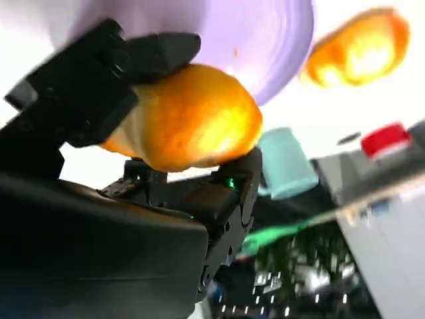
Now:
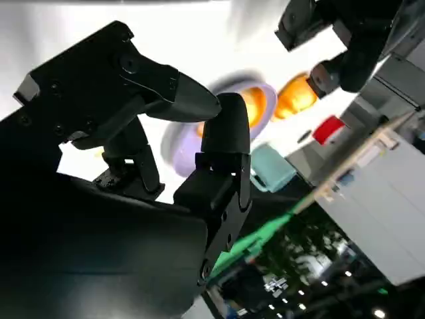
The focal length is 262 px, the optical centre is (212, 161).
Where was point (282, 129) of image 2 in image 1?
[319, 115]
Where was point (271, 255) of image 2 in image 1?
[272, 253]
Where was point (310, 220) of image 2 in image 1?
[323, 235]
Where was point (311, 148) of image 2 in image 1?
[350, 159]
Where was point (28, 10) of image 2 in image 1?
out of view
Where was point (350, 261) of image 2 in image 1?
[351, 288]
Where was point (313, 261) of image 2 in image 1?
[312, 275]
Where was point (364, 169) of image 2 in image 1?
[406, 203]
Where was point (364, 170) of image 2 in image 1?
[405, 205]
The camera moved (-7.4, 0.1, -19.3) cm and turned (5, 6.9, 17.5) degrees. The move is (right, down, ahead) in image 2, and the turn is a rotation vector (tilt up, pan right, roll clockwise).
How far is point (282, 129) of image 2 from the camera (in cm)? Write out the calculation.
Same point in image 1: (319, 115)
Lens distortion: small
Corrected for the turn = (319, 115) rotated by (-5, -6.9, -17.5) degrees = (269, 115)
Disparity in y = 115 - 129 = -14 px
Pixels from centre = 115 - 161 = -46 px
Depth = (focal length · move down - pixels from centre · move ahead) / disparity = (262 · 0.1 - (-46) · (-19.3)) / (-14) = (26.2 - 887.8) / (-14) = -861.6 / (-14) = 61.5 cm
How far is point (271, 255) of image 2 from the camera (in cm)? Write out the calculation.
Same point in image 1: (272, 253)
Lens distortion: small
Corrected for the turn = (272, 253) rotated by (-5, -6.9, -17.5) degrees = (270, 258)
Disparity in y = 258 - 255 = 3 px, too small to triangulate
Depth ≈ 427.2 cm
